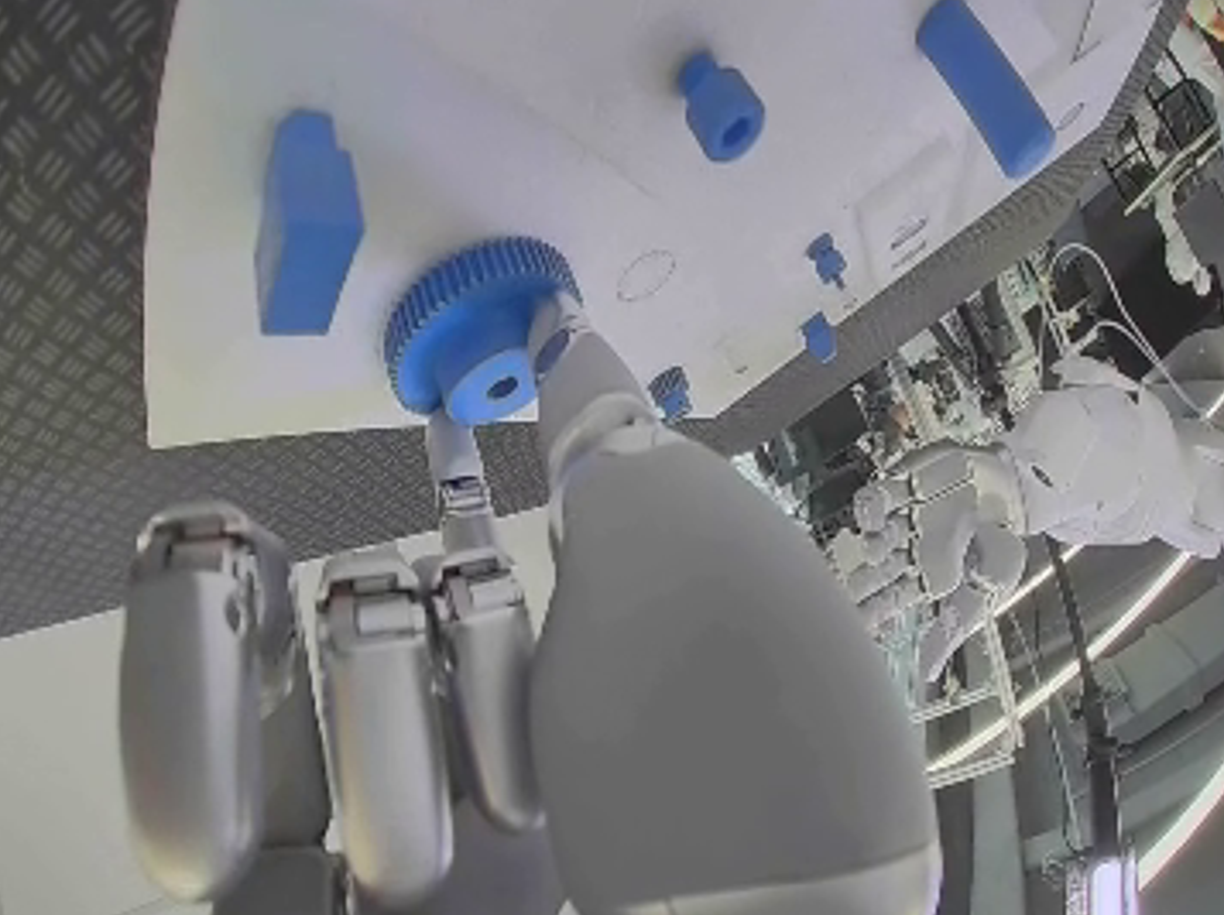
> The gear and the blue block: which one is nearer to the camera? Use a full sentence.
Between the gear and the blue block, the lens is nearest to the blue block.
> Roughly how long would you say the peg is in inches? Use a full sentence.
Tip to tip, the peg measures about 0.7 in.
